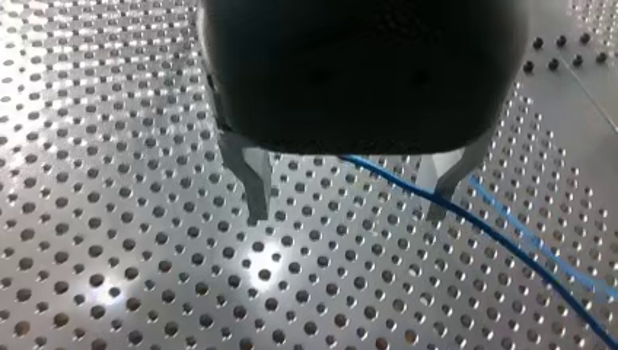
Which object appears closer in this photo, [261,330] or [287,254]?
[261,330]

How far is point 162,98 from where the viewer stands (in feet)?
1.166

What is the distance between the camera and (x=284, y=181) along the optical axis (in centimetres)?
33.1

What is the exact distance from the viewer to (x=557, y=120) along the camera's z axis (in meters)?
0.401

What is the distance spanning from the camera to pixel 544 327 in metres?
0.292

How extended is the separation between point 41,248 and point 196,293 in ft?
0.333

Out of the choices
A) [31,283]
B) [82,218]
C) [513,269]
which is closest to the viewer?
[31,283]

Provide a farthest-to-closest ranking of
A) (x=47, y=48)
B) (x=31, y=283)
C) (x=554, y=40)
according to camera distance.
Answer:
(x=554, y=40) > (x=47, y=48) > (x=31, y=283)

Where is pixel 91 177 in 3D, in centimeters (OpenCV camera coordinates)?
(-15.8, -0.8, 31.5)

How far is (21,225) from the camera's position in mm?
284

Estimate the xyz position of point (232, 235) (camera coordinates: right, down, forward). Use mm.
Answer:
(-55, 32, 299)

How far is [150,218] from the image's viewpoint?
298mm

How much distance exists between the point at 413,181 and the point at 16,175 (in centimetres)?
28.4

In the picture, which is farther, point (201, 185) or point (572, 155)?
point (572, 155)

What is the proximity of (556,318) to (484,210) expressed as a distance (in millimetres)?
87

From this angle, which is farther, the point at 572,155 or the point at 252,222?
the point at 572,155

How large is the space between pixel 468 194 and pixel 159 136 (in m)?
0.240

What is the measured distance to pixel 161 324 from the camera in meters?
0.262

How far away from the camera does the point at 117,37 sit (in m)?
0.390

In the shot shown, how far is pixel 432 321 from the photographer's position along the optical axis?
0.284 m

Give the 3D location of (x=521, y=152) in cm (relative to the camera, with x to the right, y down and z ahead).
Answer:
(17.4, -3.1, 37.4)

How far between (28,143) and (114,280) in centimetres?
12.7

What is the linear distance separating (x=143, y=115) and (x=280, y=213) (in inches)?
5.28
